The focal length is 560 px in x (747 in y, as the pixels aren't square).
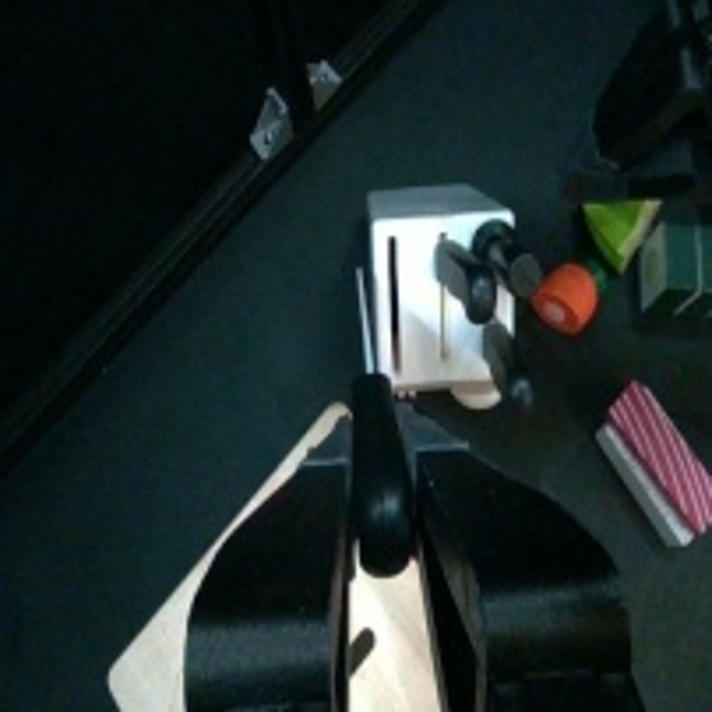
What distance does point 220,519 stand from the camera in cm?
38.8

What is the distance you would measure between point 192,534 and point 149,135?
20.1 centimetres

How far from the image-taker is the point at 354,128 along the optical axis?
0.438 meters

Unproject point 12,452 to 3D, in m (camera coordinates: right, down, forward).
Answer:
(-0.247, 0.052, 0.398)

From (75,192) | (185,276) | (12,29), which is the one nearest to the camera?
(12,29)

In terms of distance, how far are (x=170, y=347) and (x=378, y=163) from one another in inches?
7.49

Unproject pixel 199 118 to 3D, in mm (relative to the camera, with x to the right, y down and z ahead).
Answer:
(-103, -118, 364)

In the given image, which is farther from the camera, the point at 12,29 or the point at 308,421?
the point at 308,421

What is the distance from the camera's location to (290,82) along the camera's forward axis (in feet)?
1.263

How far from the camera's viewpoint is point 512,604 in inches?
2.81

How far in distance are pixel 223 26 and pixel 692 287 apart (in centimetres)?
32.3

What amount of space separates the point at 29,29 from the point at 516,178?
31.9 centimetres

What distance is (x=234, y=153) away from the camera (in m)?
0.411

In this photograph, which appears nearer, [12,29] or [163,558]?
[12,29]

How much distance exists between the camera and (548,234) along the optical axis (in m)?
0.408

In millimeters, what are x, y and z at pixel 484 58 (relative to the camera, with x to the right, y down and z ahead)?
(104, -180, 441)

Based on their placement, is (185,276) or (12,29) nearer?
(12,29)

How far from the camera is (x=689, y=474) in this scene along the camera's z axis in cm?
34.2

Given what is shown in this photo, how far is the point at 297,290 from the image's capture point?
1.363 ft

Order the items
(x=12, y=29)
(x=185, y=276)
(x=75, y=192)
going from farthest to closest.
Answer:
1. (x=185, y=276)
2. (x=75, y=192)
3. (x=12, y=29)

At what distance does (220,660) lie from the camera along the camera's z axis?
70 mm

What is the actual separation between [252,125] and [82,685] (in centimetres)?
31.6

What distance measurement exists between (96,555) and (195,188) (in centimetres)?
20.8
